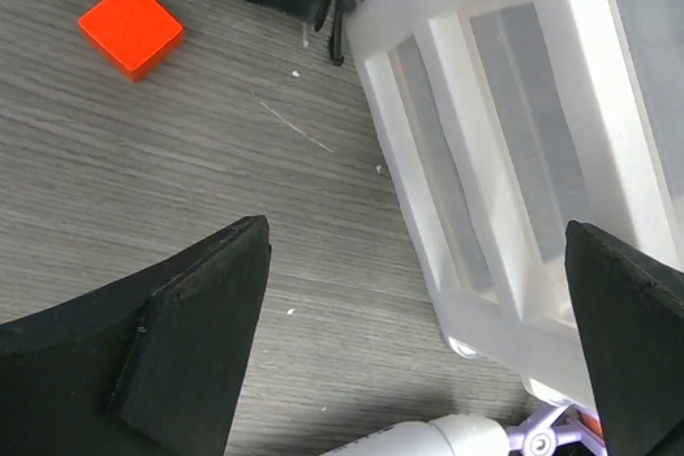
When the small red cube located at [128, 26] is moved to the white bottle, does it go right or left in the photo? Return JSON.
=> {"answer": "right"}
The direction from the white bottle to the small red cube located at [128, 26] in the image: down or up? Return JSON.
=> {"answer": "up"}
